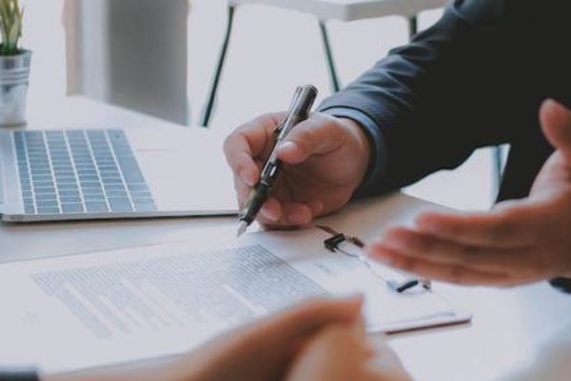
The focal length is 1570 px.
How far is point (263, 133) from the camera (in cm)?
128.7
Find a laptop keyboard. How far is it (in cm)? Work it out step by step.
Location: (79, 173)
Endpoints: (17, 161), (147, 185)
Apparent size = √((147 − 17)² + (185 − 161)²) = 132 px
True size ≈ 11.2 cm
Depth = focal length × true size ÷ apparent size = 1570 × 11.2 ÷ 132 = 133.2 cm
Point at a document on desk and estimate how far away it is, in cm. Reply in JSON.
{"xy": [160, 297], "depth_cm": 106.9}
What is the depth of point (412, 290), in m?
1.097
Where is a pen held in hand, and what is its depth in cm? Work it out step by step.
Location: (273, 160)
Endpoints: (238, 236), (309, 85)
Apparent size = √((309 − 238)² + (236 − 85)²) = 167 px
True size ≈ 13.1 cm
Depth = focal length × true size ÷ apparent size = 1570 × 13.1 ÷ 167 = 123.2 cm
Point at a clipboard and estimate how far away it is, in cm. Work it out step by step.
Location: (397, 288)
Endpoints: (315, 226), (447, 326)
Apparent size = √((447 − 315)² + (326 − 226)²) = 166 px
True size ≈ 11.6 cm
Depth = focal length × true size ÷ apparent size = 1570 × 11.6 ÷ 166 = 109.7 cm
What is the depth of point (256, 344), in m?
0.893
